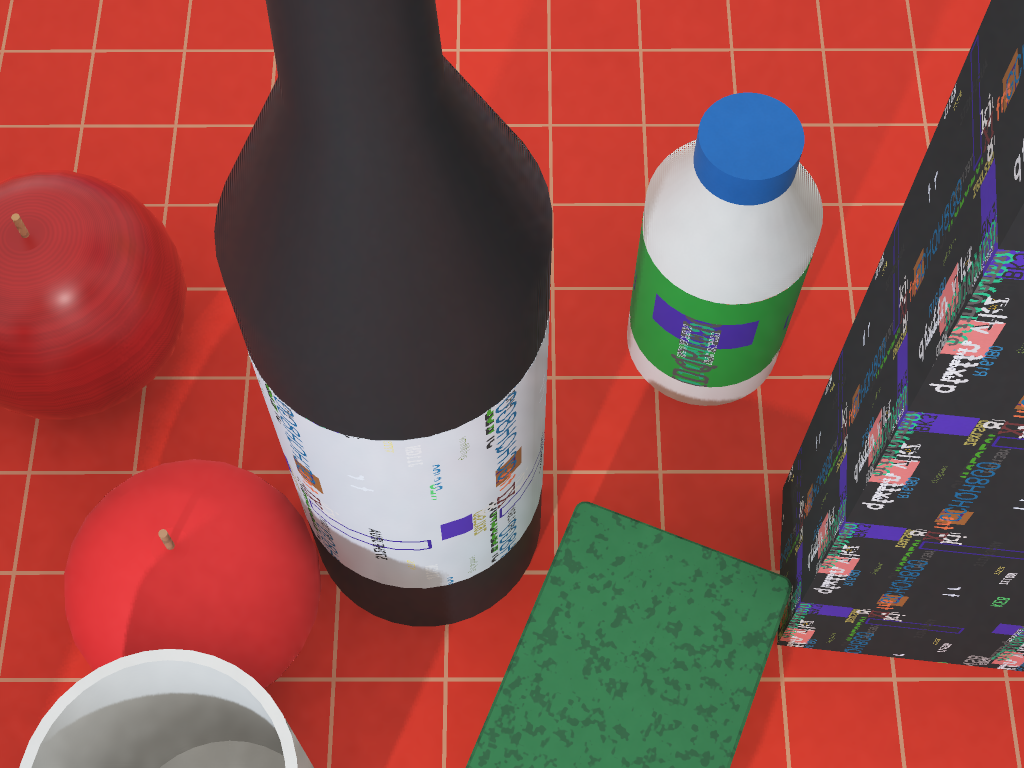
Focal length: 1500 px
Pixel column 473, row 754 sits 43.1 centimetres from the camera.
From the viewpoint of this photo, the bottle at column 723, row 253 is 44.0 centimetres away.
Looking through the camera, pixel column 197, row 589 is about 42.1 centimetres away.
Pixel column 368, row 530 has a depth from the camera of 41.0 centimetres.
